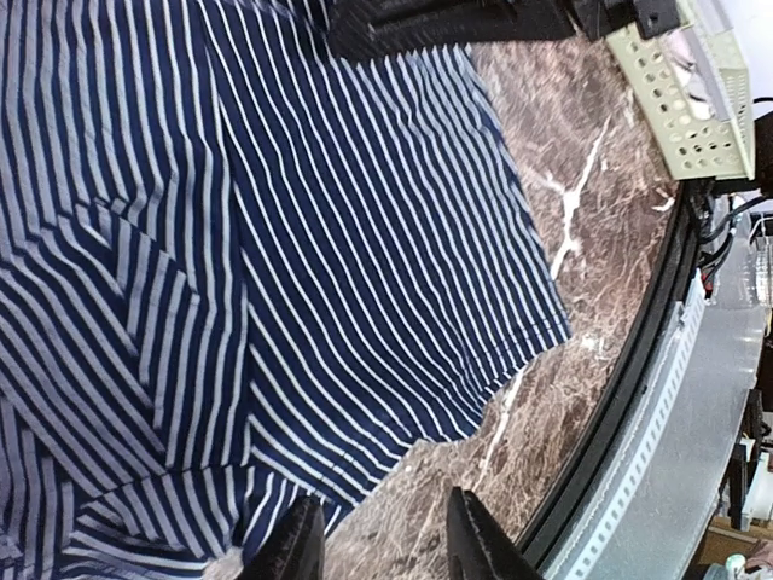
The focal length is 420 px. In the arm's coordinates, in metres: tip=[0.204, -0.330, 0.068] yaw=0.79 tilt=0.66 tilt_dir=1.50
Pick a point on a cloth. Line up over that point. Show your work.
Cloth: at (274, 278)
Going straight down, the gripper lands at: (303, 441)
Gap right in the image ~ -0.008 m
Gap up in the image ~ 0.059 m
Image right, in the arm's axes = (cos(yaw), sin(yaw)) = (cos(0.79), sin(0.79)) = (0.704, 0.710)
Image up, in the arm's axes = (-sin(yaw), cos(yaw)) = (-0.710, 0.704)
Move = gap right * image right + gap up * image up = -0.008 * (0.704, 0.710) + 0.059 * (-0.710, 0.704) = (-0.048, 0.036) m
Goal = tip + move = (0.204, -0.330) + (-0.048, 0.036) = (0.156, -0.294) m
Distance to move = sqrt((-0.048)**2 + 0.036**2) = 0.060 m
Lined up already (within 0.02 m)? 0.060 >= 0.02, so no
